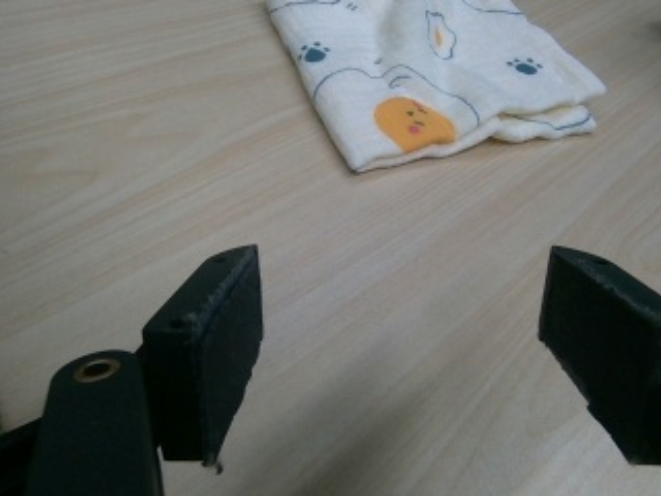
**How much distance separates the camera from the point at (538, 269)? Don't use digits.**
One hundred seventy millimetres.

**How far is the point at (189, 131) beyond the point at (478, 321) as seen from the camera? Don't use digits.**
Thirty-nine millimetres.

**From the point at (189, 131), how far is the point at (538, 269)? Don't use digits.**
One hundred fifty-four millimetres.

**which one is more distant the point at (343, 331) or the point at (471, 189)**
The point at (471, 189).

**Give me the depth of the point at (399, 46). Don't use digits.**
Two hundred twenty-six millimetres.

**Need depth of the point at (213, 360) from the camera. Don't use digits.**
Seventy-four millimetres.

